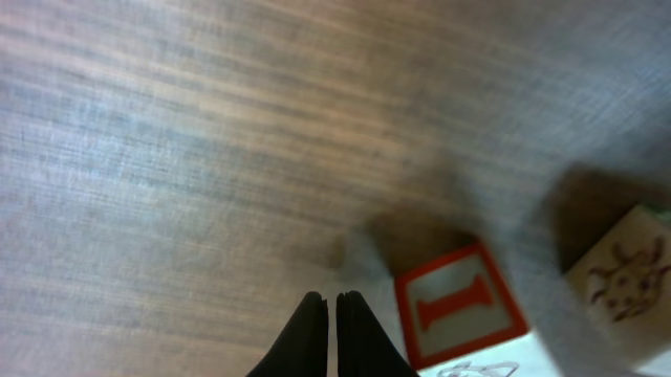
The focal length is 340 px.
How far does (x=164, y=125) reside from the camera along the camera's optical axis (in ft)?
0.248

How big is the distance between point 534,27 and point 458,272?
6.0cm

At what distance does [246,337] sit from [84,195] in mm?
71

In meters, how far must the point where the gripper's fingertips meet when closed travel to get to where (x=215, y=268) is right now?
0.037

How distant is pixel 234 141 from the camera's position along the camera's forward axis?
0.078m

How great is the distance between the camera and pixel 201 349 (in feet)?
0.413

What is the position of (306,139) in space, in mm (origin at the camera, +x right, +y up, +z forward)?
(-7, 11, 78)

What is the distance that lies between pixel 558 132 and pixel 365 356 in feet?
0.214

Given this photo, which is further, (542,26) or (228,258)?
(228,258)

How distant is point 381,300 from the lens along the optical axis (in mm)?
111

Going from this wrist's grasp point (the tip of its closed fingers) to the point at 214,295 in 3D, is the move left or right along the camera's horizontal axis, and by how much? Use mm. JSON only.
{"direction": "left", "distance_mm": 38}

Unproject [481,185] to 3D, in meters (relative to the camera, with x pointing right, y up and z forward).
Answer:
(0.037, 0.001, 0.086)

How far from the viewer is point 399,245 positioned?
0.097 metres

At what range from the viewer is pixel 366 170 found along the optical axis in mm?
83

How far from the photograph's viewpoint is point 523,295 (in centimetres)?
11.0

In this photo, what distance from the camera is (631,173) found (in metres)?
0.084

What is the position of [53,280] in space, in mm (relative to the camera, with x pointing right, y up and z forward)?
(-87, -28, 104)

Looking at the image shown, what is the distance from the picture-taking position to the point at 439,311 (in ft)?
0.283

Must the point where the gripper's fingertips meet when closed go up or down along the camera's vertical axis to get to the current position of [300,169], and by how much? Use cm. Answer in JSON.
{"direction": "up", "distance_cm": 3.9}

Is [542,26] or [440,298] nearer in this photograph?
[542,26]

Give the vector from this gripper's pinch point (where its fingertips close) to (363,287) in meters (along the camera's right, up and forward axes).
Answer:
(0.009, 0.003, 0.012)

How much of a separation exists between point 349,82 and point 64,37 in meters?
0.056

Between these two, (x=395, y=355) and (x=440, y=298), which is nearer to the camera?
(x=395, y=355)

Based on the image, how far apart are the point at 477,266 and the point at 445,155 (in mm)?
32
